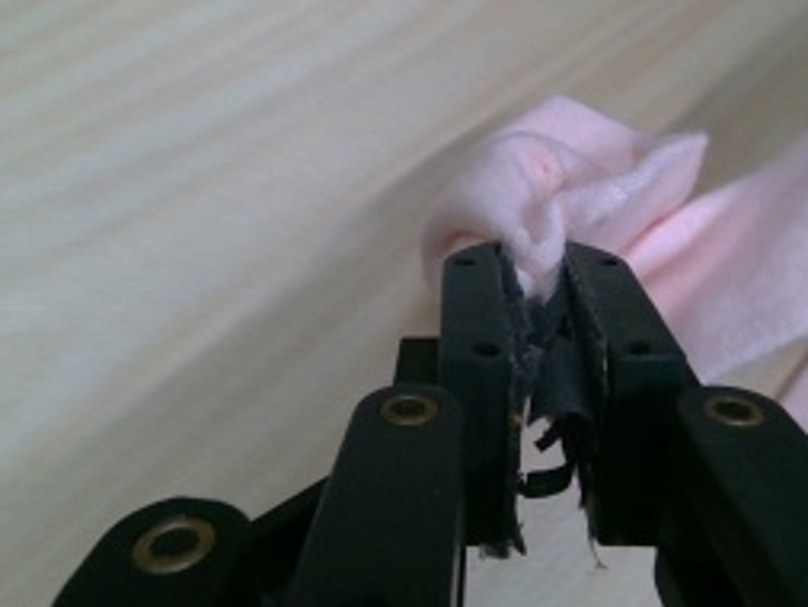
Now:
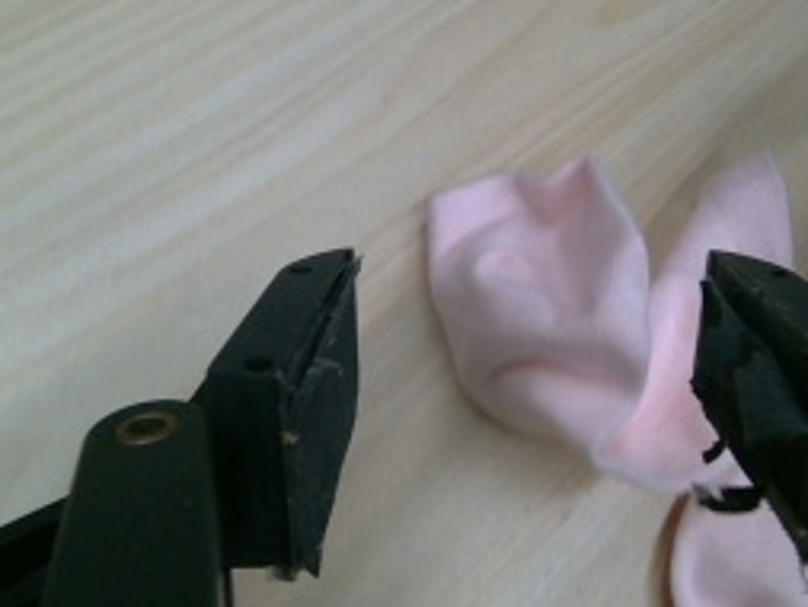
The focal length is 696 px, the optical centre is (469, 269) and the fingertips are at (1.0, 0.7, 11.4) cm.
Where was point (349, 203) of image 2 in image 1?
[401, 101]
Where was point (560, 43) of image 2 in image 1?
out of view
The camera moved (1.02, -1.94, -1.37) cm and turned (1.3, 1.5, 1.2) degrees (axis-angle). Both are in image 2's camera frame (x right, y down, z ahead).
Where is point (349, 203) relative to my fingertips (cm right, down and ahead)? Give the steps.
In image 1: (401, 101)
Lens distortion: small
With the camera's turn undone = (401, 101) rotated by (-1.3, -1.5, -1.2) degrees = (380, 119)
Parallax in y = 119 − 203 = -84 px
Pixels from centre = 119 − 269 = -150 px
Depth = (focal length × move down − pixels from centre × move ahead) / parallax = (696 × (-1.94) − (-150) × (-1.37)) / (-84) = (-1350.24 − 205.5) / (-84) = -1555.74 / (-84) = 18.5 cm
Right of the camera = (x − centre x) × depth / focal length = (349 − 469) × 18.5 / 696 = -3.2 cm
Down from the camera = (y − centre y) × depth / focal length = (203 − 269) × 18.5 / 696 = -1.8 cm
Offset = (right, down, depth) − fingertips = (-3.2, -1.8, 18.5) − (1.0, 0.7, 11.4) = (-4.2, -2.5, 7.1) cm
Would closing now pinch that exact spot? no
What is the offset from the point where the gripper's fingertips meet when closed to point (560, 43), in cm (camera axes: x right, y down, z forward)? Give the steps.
In image 1: out of view, so can't triangulate
Depth ≈ 22.2 cm
Right of the camera = (x − centre x) × depth / focal length = (560 − 469) × 22.2 / 696 = 2.9 cm
Down from the camera = (y − centre y) × depth / focal length = (43 − 269) × 22.2 / 696 = -7.2 cm
Offset = (right, down, depth) − fingertips = (2.9, -7.2, 22.2) − (1.0, 0.7, 11.4) = (1.9, -7.9, 10.8) cm
Would closing now pinch that exact spot? no
